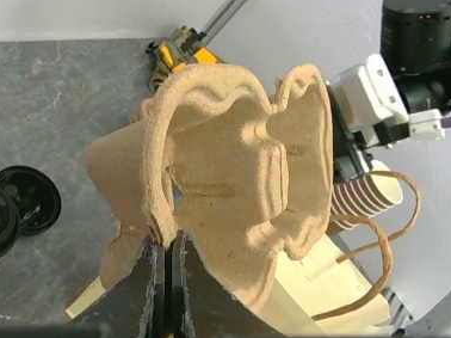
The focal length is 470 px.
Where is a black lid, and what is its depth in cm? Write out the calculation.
Location: (26, 185)
Opposite edges: (15, 166), (47, 227)
Size in pixels = √((47 − 15)² + (227 − 166)²) = 69 px
Real size ≈ 8.6 cm
Distance = focal length × real size / size in pixels = 470 × 8.6 / 69 = 58.6 cm
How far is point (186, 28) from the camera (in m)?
1.011
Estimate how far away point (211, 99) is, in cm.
16.6
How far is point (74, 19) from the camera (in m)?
0.810
